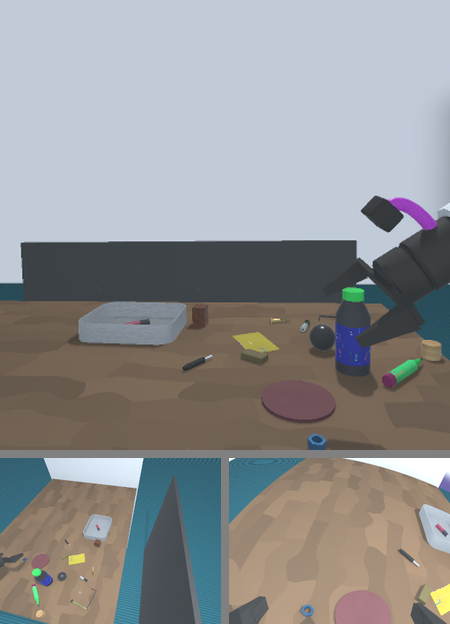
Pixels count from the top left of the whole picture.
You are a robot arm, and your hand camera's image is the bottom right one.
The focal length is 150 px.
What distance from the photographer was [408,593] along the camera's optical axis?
243mm

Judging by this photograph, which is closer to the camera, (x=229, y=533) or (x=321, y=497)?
(x=229, y=533)

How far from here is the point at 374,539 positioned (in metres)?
0.33

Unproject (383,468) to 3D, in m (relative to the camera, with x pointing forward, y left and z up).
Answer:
(0.759, -0.240, 0.419)

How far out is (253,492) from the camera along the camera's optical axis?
7.137ft

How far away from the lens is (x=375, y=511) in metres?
0.41

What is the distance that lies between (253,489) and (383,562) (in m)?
2.72

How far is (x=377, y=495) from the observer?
49.0 centimetres

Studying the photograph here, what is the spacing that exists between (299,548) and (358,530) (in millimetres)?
142

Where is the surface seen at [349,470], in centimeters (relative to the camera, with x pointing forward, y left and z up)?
(62.7, -4.3, 31.8)

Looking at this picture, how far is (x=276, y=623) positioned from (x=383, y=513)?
1.226 ft

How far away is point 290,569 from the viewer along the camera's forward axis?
251 millimetres

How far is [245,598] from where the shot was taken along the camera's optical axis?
20.0cm

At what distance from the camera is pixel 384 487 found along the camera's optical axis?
0.55 metres

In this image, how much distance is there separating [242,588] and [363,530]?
28.2 centimetres

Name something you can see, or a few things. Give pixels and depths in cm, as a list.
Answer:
- coaster (363, 617): 20.4 cm
- block (424, 594): 23.3 cm
- plug (408, 557): 29.8 cm
- nut (306, 607): 20.4 cm
- card (446, 598): 23.8 cm

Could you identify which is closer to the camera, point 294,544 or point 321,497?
point 294,544
